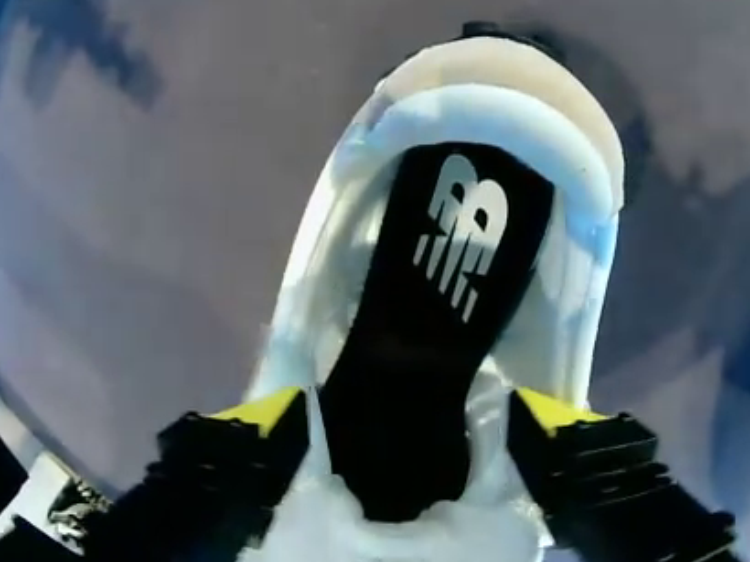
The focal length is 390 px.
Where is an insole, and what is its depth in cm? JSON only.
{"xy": [467, 213], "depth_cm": 13.1}
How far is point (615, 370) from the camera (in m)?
0.20
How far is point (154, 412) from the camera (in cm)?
23.4
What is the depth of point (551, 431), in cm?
7.8
